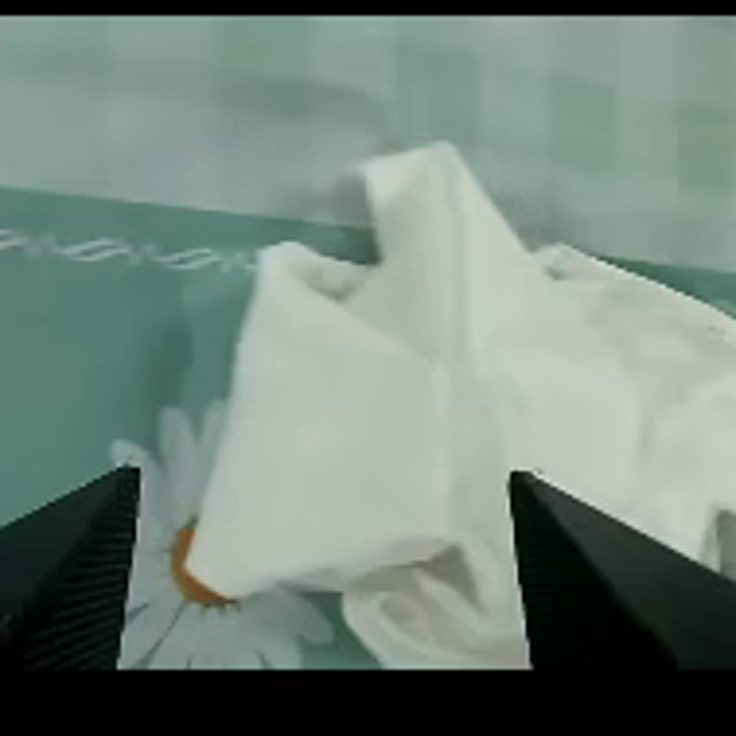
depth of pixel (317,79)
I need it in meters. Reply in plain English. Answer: The z-distance from the camera to pixel (317,79) is 0.361 meters.
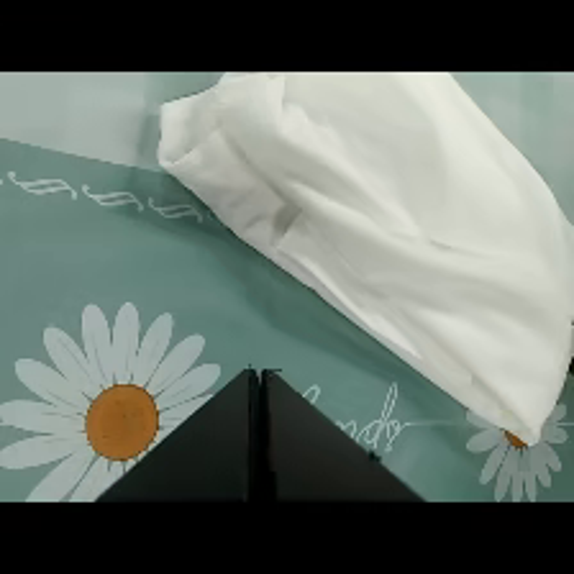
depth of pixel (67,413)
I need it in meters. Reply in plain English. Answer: The z-distance from the camera to pixel (67,413) is 0.296 meters.
